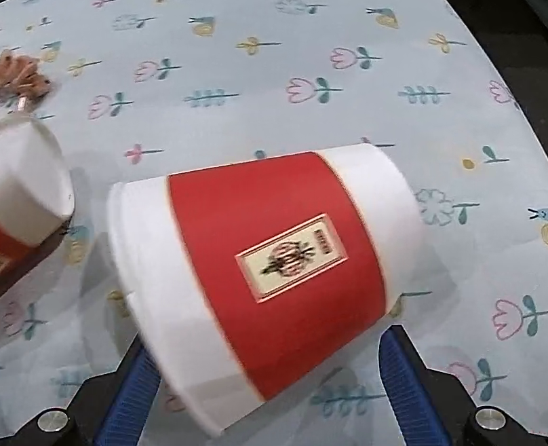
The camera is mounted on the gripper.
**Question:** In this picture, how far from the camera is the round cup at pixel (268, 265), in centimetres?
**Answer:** 11.2 centimetres

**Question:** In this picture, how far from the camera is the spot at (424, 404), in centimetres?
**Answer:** 8.3 centimetres

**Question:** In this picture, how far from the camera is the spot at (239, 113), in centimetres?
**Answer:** 18.1 centimetres

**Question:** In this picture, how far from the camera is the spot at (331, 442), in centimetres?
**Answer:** 12.5 centimetres

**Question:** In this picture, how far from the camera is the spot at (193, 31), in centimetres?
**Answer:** 20.9 centimetres

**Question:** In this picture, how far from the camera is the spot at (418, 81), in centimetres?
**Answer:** 18.3 centimetres

